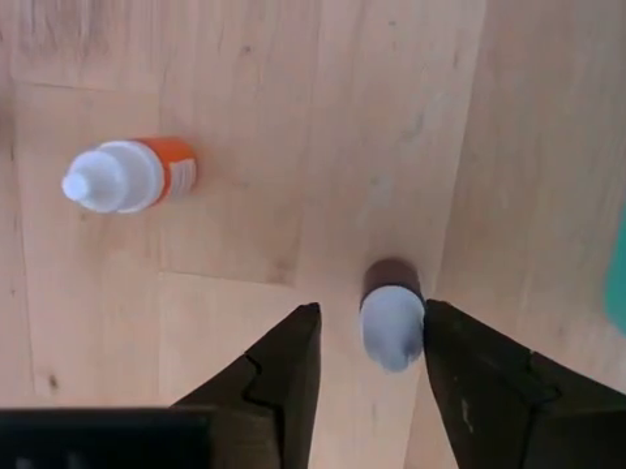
move needed by the fingertips to reach the white cap at pixel x=112, y=181, gripper frame
Give it in cm.
Answer:
left by 5.8 cm; up by 3.6 cm; back by 0.6 cm
